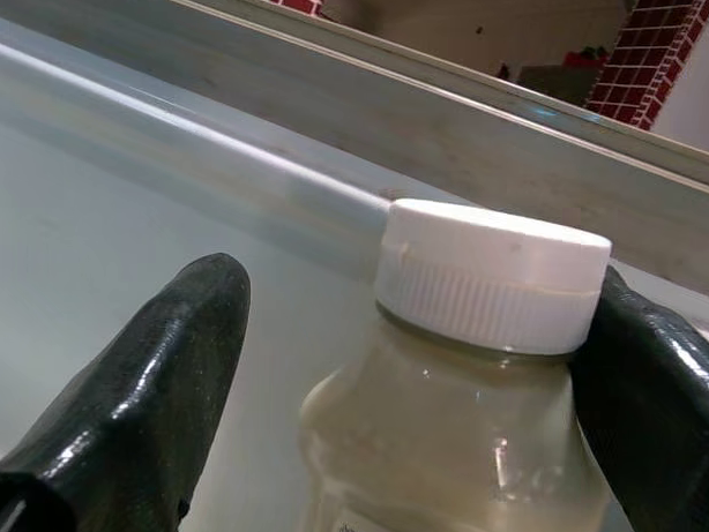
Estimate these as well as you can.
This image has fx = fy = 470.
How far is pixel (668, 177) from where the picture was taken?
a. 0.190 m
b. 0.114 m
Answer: b.
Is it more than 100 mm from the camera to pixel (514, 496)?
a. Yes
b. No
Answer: b.
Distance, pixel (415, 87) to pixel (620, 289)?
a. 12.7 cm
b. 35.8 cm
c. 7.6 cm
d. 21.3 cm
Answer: c.
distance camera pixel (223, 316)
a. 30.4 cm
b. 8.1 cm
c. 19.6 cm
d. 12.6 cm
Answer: b.
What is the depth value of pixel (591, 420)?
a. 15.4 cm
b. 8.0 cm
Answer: b.
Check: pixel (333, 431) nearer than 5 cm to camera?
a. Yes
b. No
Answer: b.
